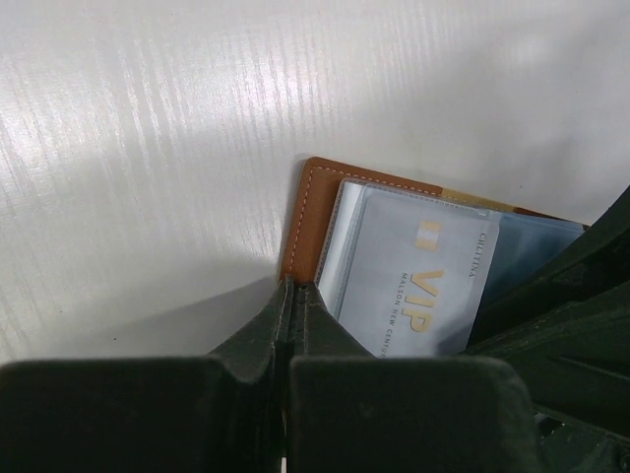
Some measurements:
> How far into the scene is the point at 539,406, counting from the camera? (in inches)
5.4 in.
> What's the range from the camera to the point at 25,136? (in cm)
11.0 cm.
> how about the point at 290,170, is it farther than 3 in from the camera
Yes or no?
Yes.
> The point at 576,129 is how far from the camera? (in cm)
21.7 cm.
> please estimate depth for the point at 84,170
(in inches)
4.6 in.
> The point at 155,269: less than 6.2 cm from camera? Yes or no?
No.
